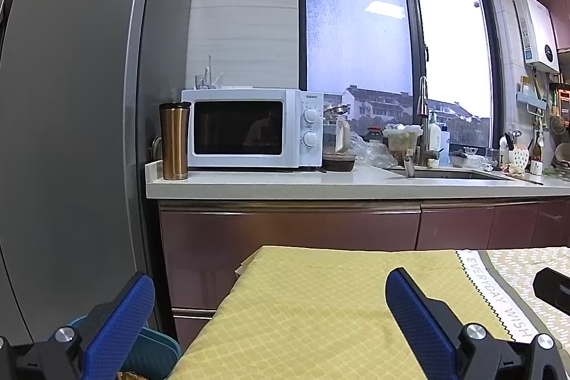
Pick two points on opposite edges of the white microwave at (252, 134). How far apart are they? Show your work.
True size ≈ 24.3 cm
Edges: (252, 88), (252, 167)
Size in the image = 167 − 88 = 79 px
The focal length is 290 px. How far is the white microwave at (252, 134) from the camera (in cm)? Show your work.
Distance from the camera = focal length × true size / size in the image = 290 × 24.3 / 79 = 89.2 cm
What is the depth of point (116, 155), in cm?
56.8
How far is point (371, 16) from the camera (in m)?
1.280
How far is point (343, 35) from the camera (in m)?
1.295
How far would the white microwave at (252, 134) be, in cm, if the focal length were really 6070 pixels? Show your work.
Distance from the camera = focal length × true size / size in the image = 6070 × 24.3 / 79 = 1867.1 cm
